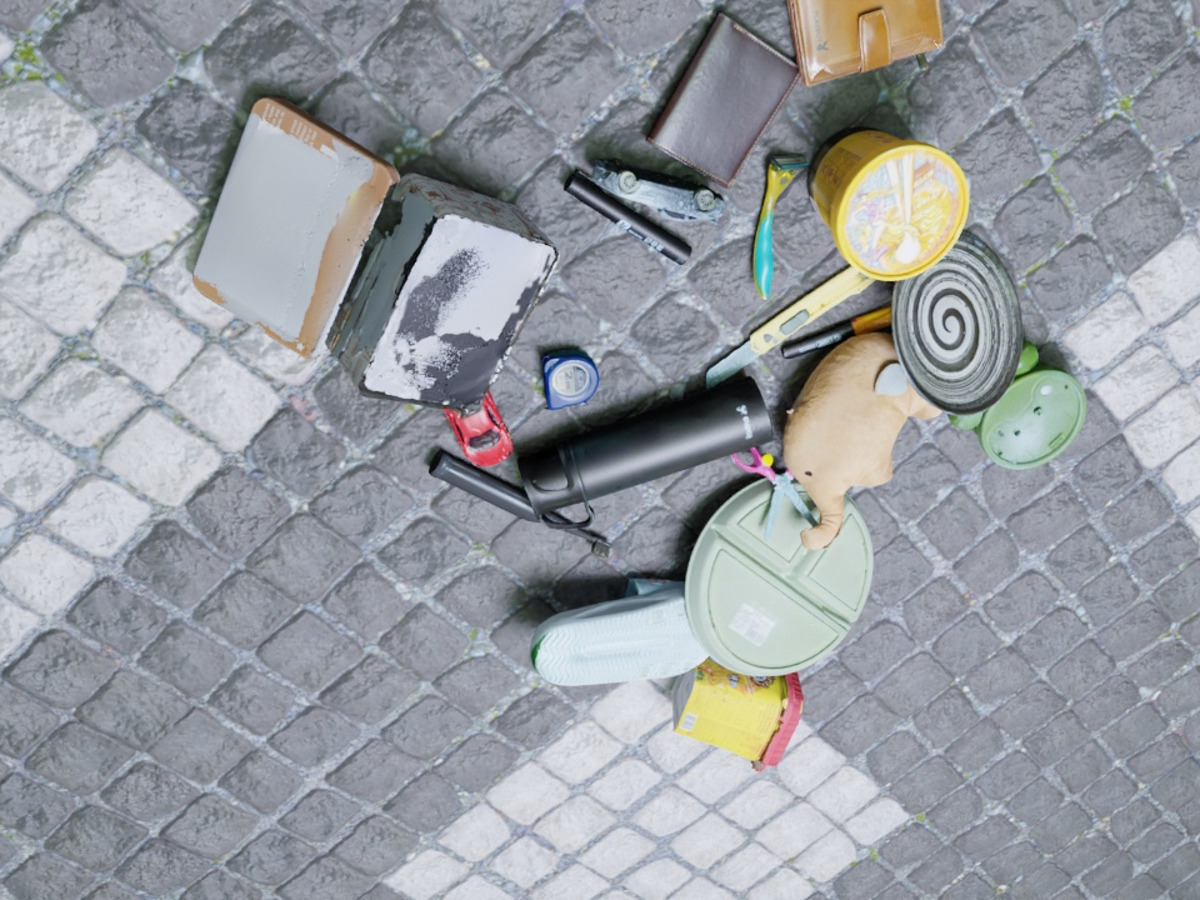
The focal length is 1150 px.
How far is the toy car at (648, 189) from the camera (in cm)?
99.4
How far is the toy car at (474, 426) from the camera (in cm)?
107.9
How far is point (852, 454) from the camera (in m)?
1.10
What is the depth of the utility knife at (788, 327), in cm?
111.4
